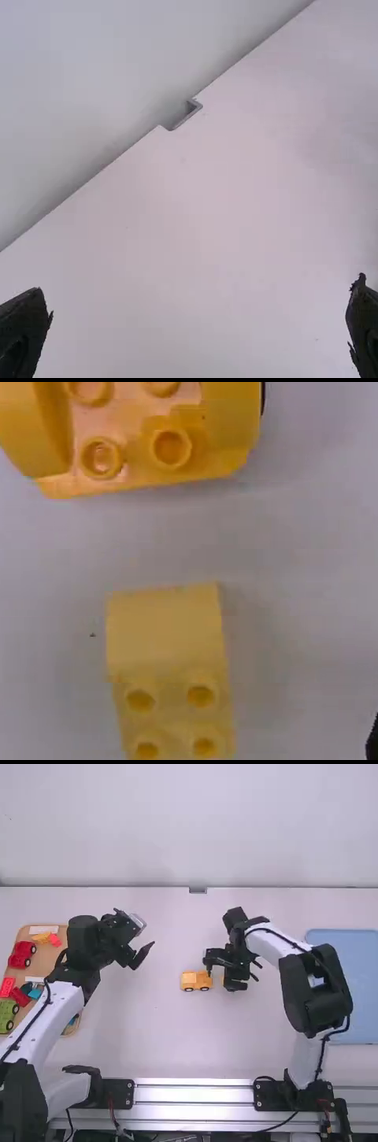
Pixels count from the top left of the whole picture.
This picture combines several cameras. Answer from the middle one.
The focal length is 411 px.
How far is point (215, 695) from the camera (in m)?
0.110
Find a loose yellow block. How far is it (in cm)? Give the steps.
Position in the image: (168, 671)
Opposite edges: (109, 681), (227, 670)
Apparent size = √((227 − 109)² + (681 − 670)²) = 119 px
True size ≈ 3.2 cm
Depth = focal length × true size ÷ apparent size = 411 × 3.2 ÷ 119 = 11.1 cm
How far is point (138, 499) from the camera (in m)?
0.116
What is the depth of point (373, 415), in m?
0.107
